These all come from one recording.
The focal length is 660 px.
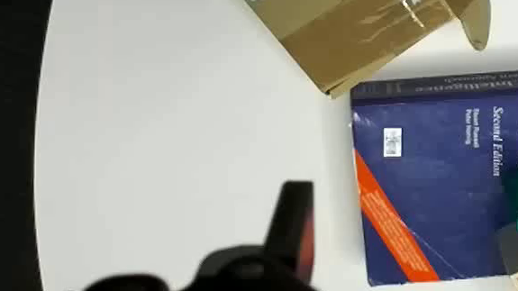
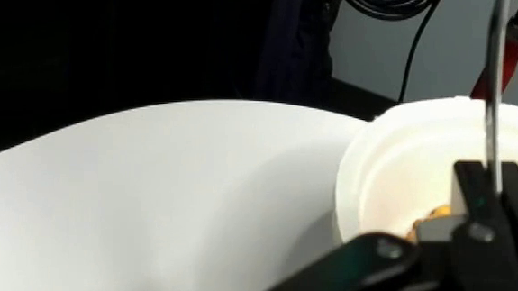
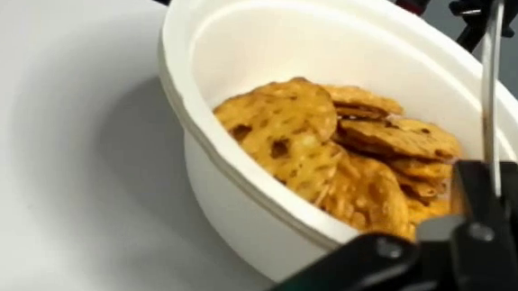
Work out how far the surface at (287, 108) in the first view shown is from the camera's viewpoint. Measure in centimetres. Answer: About 57.7 centimeters.
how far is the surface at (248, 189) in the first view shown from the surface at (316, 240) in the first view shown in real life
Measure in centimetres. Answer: About 8.5 centimeters.
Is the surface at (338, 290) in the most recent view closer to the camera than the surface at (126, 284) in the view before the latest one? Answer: Yes.
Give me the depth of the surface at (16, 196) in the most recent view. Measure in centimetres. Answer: About 22.2 centimeters.
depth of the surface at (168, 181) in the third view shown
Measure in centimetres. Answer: About 24.8 centimeters.
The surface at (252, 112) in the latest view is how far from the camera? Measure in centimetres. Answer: About 24.5 centimeters.
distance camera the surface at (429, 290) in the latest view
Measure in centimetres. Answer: About 11.9 centimeters.
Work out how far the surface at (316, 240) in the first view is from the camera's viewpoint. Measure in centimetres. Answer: About 64.2 centimeters.
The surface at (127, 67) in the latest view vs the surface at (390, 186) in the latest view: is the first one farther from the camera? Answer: Yes.
